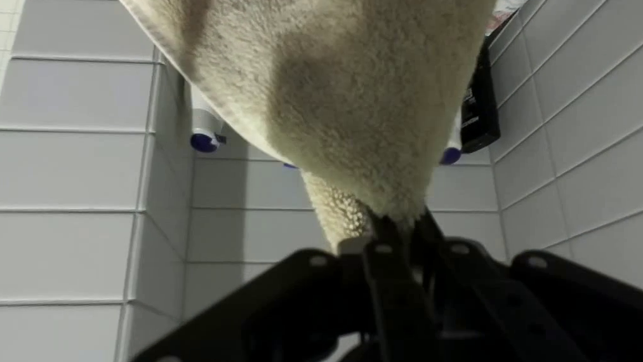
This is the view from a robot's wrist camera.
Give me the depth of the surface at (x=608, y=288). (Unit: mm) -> About 111 millimeters.
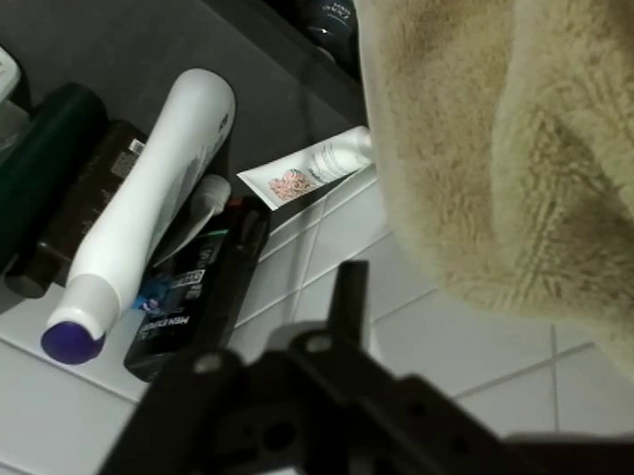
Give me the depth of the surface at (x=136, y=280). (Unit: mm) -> About 400 millimeters.
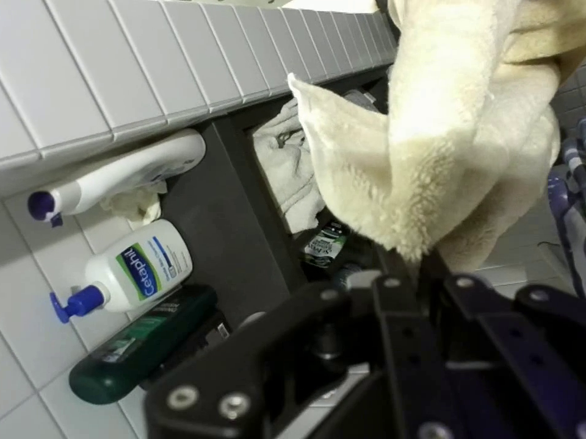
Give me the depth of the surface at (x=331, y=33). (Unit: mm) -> About 942 millimeters.
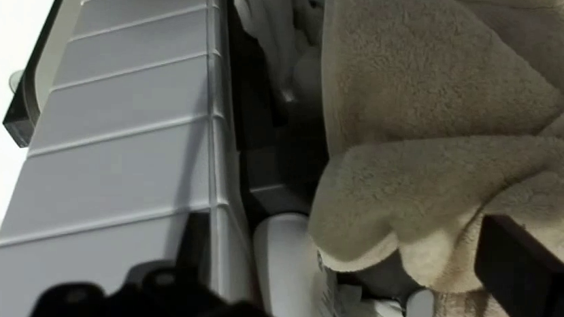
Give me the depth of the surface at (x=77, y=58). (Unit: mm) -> About 418 millimeters.
